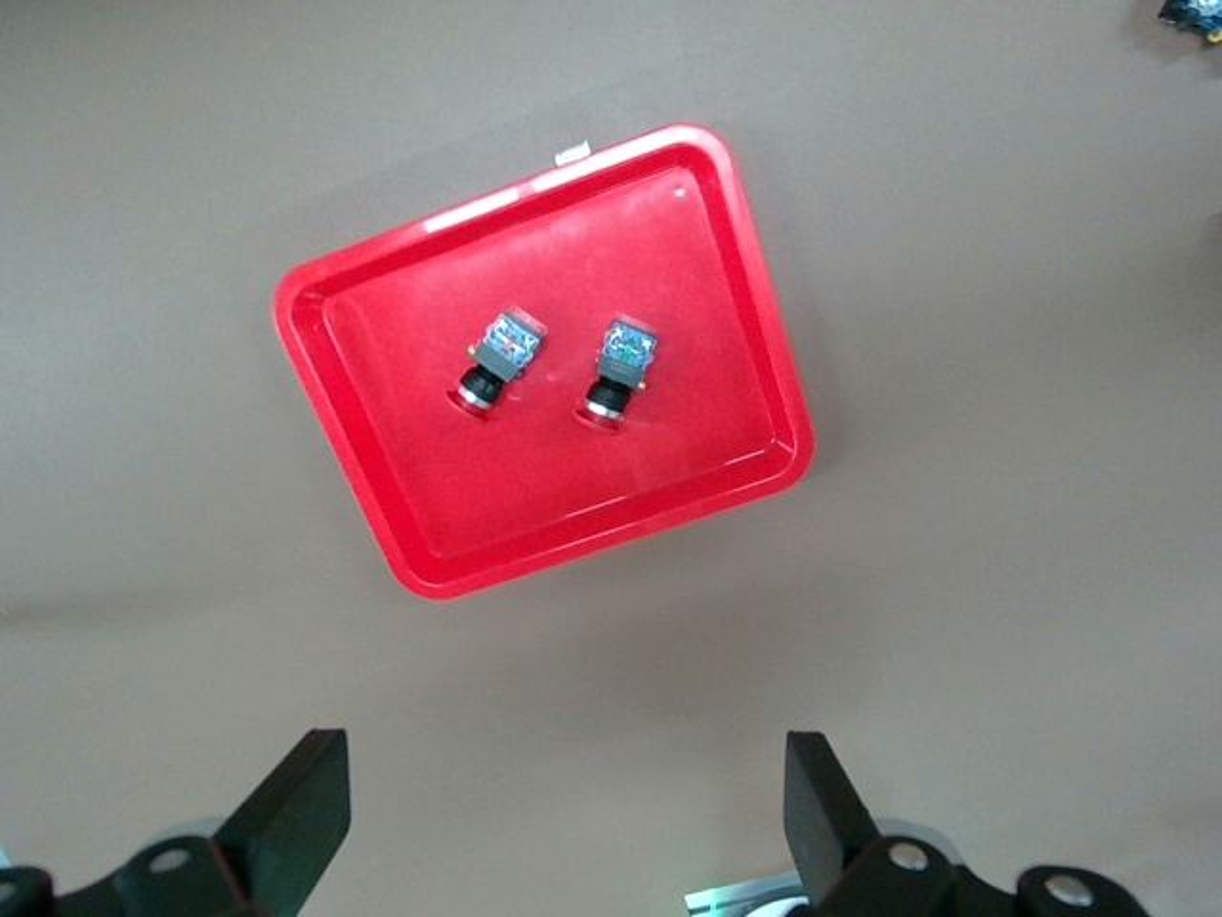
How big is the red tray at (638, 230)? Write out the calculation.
Actual span ≈ 33.1 cm
Edge pixels: (333, 443), (771, 292)
Span in the image = √((771 − 333)² + (443 − 292)²) = 463 px
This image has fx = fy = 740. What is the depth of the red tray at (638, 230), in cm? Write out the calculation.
Distance = focal length × actual span / span in the image = 740 × 33.1 / 463 = 52.9 cm
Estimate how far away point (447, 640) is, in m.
0.629
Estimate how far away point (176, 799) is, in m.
0.682
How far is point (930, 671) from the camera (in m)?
0.633
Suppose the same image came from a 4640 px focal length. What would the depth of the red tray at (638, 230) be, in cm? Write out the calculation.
Distance = focal length × actual span / span in the image = 4640 × 33.1 / 463 = 331.7 cm
